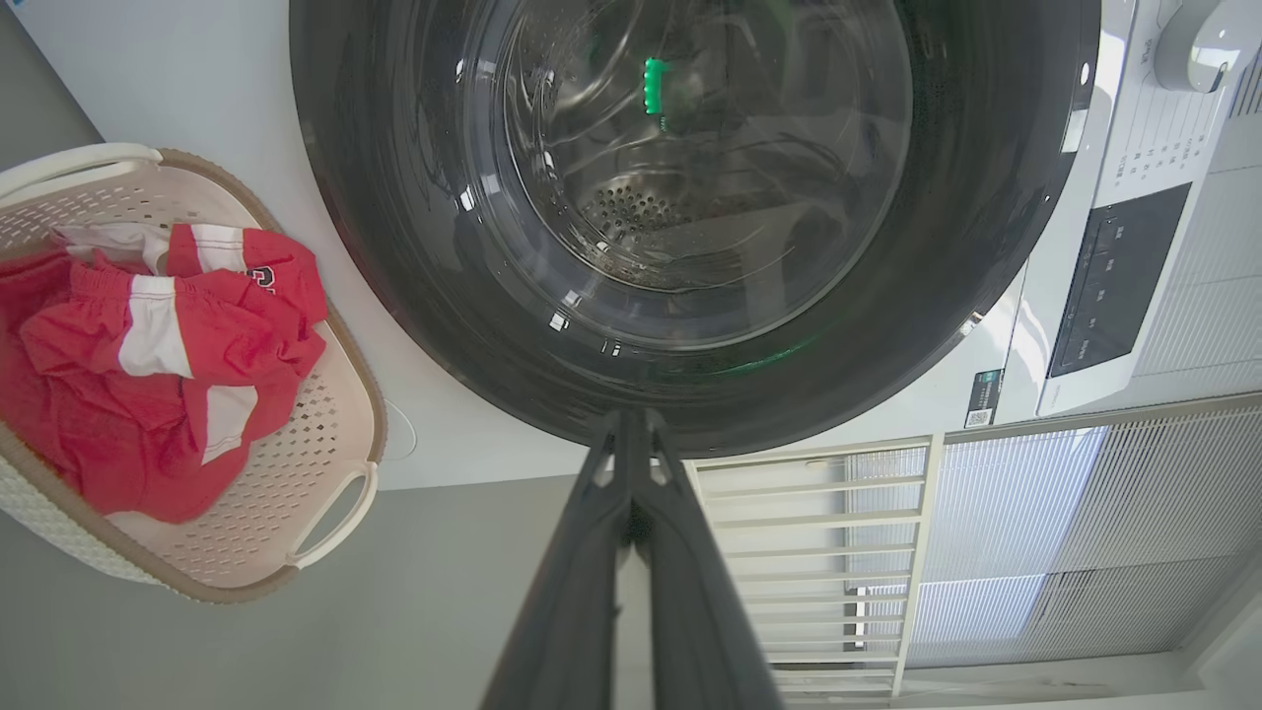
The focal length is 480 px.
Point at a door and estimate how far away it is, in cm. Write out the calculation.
Pixel: (986, 248)
Edges: (338, 228), (1042, 228)
Apparent size = 1042 - 338 = 704 px
Actual size ≈ 48.9 cm
Depth = focal length × actual size / apparent size = 480 × 48.9 / 704 = 33.3 cm
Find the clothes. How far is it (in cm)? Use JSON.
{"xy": [148, 375], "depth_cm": 29.7}
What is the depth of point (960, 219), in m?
0.32
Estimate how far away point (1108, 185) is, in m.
0.34
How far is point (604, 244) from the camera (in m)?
0.41
